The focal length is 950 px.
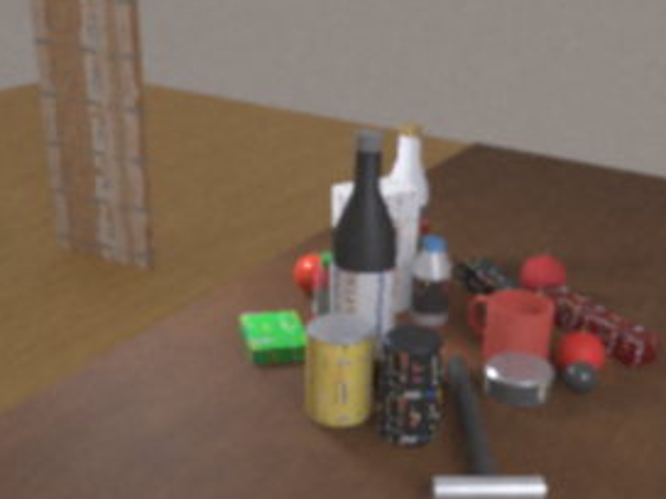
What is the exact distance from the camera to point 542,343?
1.180 m

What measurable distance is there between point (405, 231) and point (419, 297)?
92 mm

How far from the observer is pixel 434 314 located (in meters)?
1.308

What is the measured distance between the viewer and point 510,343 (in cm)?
117.4

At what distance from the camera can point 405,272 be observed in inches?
52.58

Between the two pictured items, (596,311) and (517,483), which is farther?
(596,311)

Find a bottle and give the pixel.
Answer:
(366, 248)

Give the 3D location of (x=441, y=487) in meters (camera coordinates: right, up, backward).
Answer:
(0.104, -0.233, -0.910)

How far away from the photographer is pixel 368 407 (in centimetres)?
106.7

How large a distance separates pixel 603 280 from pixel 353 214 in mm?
591

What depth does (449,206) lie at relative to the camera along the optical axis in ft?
5.958

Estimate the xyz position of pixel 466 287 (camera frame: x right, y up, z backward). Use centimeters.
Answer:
(20.2, -5.6, -144.2)

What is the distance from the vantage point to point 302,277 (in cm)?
137.7

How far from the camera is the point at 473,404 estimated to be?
1061mm

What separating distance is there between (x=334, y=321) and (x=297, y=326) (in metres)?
0.199

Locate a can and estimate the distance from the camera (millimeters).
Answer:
(339, 370), 1027 millimeters

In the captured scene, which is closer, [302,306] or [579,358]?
[579,358]

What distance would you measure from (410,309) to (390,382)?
34.4 cm

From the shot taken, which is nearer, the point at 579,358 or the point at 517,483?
the point at 517,483
